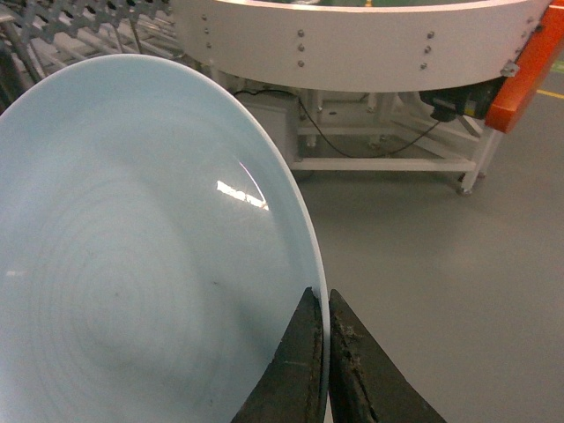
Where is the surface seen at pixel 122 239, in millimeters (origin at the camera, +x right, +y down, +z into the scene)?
(-64, 8, 136)

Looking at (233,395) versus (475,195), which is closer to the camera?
(233,395)

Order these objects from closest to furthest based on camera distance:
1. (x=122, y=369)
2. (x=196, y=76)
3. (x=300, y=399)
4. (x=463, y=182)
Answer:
(x=300, y=399) → (x=196, y=76) → (x=122, y=369) → (x=463, y=182)

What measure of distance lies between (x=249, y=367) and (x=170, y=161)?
7.6 centimetres

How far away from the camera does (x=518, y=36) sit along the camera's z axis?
3.873 ft

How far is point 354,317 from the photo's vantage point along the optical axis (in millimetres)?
83

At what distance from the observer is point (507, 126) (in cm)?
129.1

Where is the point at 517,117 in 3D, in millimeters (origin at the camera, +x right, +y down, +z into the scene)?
(860, -380, 1319)

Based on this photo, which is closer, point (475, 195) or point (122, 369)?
point (122, 369)

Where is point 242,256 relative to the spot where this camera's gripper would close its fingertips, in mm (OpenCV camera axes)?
(-23, -11, 10)

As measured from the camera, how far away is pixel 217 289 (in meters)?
0.114

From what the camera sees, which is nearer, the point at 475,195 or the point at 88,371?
the point at 88,371

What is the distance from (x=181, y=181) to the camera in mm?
128

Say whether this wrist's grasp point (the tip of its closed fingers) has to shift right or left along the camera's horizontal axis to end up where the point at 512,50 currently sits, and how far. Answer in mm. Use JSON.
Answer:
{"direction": "right", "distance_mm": 759}

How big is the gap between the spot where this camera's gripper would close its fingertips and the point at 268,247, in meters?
0.022

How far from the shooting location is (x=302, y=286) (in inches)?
4.53

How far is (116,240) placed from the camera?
13.7cm

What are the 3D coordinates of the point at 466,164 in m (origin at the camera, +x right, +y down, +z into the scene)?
(0.831, -0.253, 1.643)

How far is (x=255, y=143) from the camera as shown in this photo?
10.1 cm

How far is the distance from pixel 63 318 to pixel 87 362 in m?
0.020

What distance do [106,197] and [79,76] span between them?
45 mm

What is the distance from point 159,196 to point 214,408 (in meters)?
0.075

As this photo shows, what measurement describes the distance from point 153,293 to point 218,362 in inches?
1.50

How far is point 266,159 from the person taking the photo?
0.324ft

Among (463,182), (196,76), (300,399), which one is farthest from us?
(463,182)

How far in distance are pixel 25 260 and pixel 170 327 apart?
0.071 meters

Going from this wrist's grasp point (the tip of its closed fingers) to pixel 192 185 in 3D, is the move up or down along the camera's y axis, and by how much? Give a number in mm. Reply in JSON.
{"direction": "up", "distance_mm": 35}
